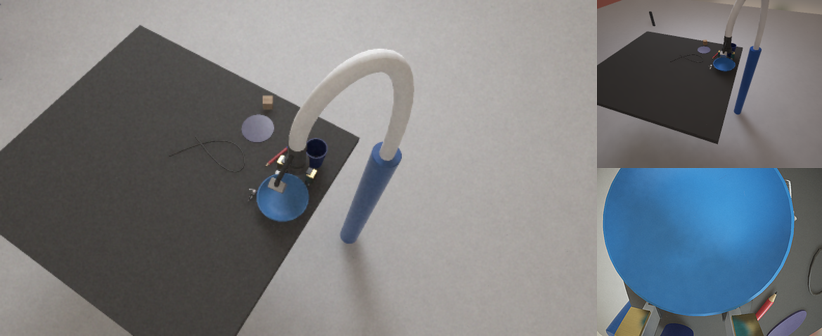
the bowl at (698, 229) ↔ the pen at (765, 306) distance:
4.6 inches
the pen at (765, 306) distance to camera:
4.2 inches
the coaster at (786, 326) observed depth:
5.2 inches
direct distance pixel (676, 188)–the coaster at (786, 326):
10.6 inches
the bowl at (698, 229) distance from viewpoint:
3.3 inches
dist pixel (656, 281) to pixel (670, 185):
3.3 inches
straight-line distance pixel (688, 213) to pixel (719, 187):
1.3 inches
